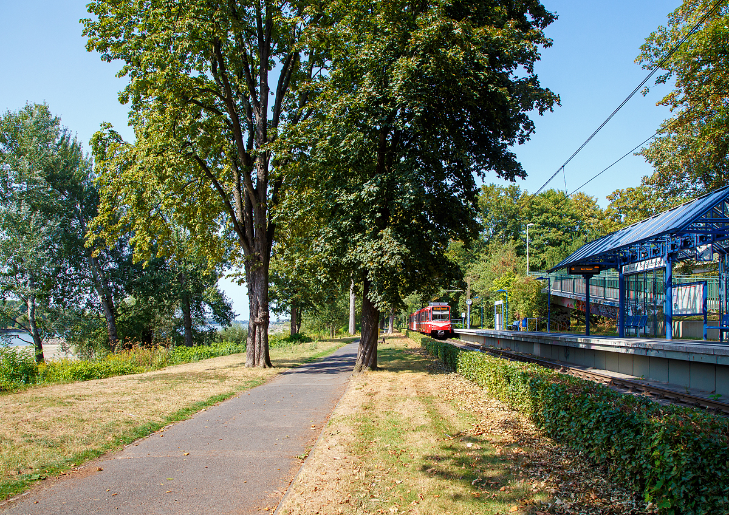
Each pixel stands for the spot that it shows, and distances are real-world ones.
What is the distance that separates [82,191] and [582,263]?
32965 mm

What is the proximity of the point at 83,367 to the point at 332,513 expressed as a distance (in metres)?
14.0

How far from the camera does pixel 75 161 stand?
32.0 m

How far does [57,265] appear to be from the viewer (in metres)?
30.7

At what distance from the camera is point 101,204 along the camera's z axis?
17.2 meters

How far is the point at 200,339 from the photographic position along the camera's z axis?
46688 millimetres

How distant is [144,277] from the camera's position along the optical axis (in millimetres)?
36844

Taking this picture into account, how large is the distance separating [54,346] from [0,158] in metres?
25.5

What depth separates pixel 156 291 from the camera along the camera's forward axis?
38.0m

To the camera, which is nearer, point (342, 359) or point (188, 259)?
point (342, 359)

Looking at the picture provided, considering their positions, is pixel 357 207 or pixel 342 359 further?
pixel 342 359

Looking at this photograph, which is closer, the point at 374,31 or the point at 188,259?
the point at 374,31

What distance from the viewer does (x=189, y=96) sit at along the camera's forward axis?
16.8 metres

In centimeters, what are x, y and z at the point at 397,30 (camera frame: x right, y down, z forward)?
(98, -688, 1352)

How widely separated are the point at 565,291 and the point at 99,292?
124 feet

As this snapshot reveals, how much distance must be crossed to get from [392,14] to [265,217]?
9023 mm

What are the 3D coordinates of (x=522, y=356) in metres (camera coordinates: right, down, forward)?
(7.36, 4.62, 20.80)

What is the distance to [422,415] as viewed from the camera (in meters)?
8.62

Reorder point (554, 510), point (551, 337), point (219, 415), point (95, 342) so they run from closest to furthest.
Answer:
1. point (554, 510)
2. point (219, 415)
3. point (551, 337)
4. point (95, 342)

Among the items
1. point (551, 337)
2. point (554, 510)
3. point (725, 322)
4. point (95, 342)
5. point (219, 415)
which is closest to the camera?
point (554, 510)

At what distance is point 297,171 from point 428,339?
15.2 m

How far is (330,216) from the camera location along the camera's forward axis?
53.0ft

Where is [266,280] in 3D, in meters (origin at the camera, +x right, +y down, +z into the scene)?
(-4.01, 0.93, 18.27)
